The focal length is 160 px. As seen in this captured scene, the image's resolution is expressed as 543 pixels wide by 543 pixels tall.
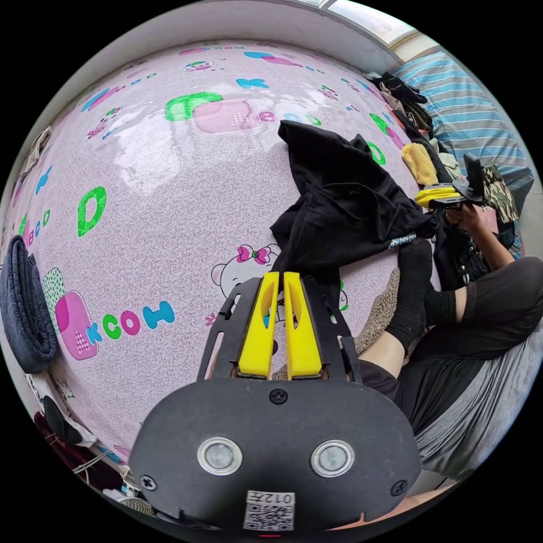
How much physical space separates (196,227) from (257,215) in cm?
9.9

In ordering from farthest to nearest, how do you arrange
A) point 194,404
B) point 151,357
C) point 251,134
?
point 251,134
point 151,357
point 194,404

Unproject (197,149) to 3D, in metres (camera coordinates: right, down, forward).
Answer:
(-0.140, -0.230, 0.217)

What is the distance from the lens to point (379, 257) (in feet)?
1.062

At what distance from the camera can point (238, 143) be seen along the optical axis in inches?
9.40

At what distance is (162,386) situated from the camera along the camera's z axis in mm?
197

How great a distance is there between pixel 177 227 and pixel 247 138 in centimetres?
22.0

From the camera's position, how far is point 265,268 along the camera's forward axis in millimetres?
252

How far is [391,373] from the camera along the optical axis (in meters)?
0.202

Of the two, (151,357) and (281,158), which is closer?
(151,357)

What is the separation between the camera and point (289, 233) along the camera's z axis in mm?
250

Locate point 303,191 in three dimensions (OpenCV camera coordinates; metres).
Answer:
(0.056, -0.156, 0.270)

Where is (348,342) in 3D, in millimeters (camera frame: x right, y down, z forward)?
(38, 34, 72)

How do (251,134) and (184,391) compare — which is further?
(251,134)

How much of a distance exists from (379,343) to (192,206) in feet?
1.377

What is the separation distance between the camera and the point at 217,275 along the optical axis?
0.756 feet

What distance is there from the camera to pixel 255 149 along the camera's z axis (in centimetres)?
24.9

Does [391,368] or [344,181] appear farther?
[344,181]

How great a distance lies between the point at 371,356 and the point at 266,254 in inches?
10.71

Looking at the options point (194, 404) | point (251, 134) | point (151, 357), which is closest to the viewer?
point (194, 404)

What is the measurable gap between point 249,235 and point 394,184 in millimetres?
399

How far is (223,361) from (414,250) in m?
0.431

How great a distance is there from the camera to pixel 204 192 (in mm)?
225
